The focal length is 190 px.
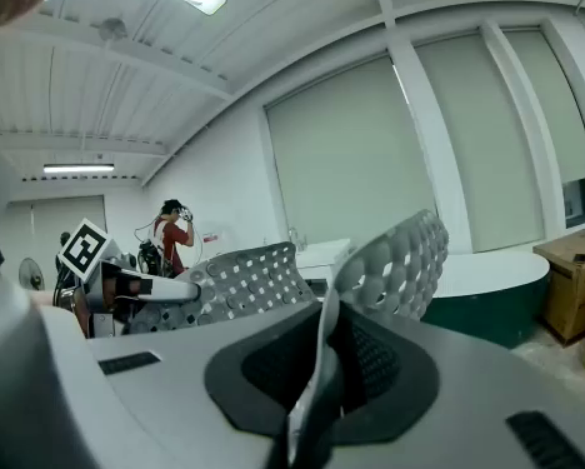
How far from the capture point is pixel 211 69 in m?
1.603

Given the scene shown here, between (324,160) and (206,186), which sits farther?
(206,186)

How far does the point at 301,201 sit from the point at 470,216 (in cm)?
166.1

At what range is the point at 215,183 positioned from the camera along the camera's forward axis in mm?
2536

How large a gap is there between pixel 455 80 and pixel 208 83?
8.192 feet

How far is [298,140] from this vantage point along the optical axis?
1.919 m

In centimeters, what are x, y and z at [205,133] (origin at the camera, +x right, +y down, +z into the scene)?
(-134.9, -144.9, 253.9)

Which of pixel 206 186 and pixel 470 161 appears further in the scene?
pixel 206 186

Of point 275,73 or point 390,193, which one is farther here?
point 275,73

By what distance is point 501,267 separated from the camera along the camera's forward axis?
856 mm

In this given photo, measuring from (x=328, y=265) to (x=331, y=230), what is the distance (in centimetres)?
67.6

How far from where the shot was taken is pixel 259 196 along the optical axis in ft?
7.015

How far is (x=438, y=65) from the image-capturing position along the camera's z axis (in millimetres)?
983

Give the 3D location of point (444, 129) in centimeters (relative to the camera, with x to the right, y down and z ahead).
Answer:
(117.0, -81.8, 103.4)

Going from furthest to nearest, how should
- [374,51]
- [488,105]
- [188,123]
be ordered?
[188,123] > [374,51] > [488,105]

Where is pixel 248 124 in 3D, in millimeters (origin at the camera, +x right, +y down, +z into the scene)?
(-581, -1300, 2074)

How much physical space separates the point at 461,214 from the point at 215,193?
2823mm

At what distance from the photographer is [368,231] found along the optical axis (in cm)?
169.2

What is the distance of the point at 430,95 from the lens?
3.349 feet

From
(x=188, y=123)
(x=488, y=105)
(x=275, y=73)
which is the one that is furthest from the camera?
(x=188, y=123)

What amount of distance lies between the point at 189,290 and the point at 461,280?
5.401 feet

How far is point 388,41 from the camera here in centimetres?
107.3

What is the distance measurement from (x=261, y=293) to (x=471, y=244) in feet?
5.406
